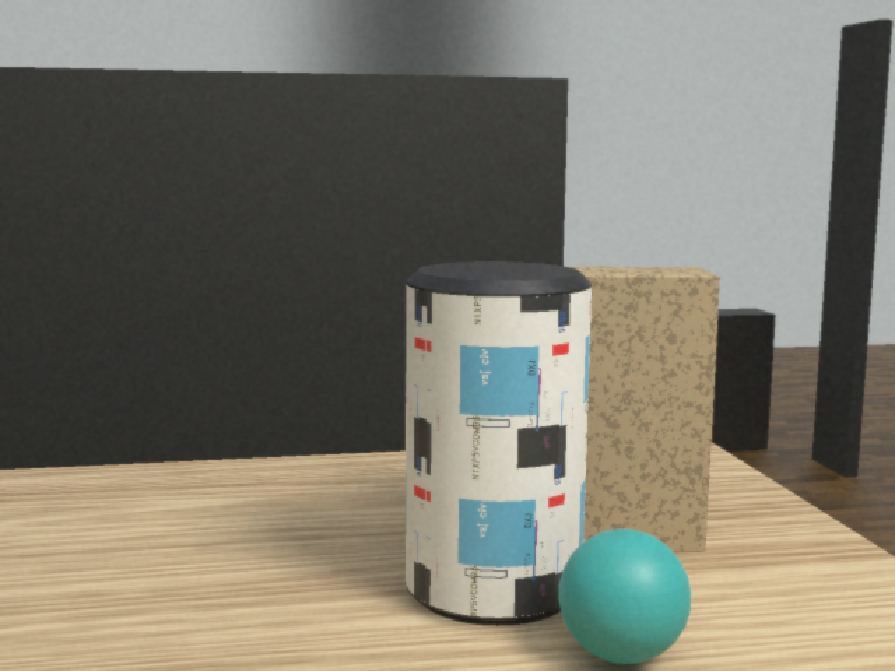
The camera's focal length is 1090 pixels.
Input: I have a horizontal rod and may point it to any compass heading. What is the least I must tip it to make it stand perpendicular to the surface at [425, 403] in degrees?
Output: approximately 0 degrees
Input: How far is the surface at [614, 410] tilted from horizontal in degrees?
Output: approximately 90 degrees
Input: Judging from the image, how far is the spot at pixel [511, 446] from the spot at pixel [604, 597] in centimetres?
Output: approximately 5.9cm
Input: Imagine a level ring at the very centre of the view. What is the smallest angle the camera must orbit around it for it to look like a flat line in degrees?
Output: approximately 10 degrees
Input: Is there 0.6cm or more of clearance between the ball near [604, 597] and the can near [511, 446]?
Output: yes
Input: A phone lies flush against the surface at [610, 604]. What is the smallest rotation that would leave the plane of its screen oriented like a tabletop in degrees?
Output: approximately 76 degrees
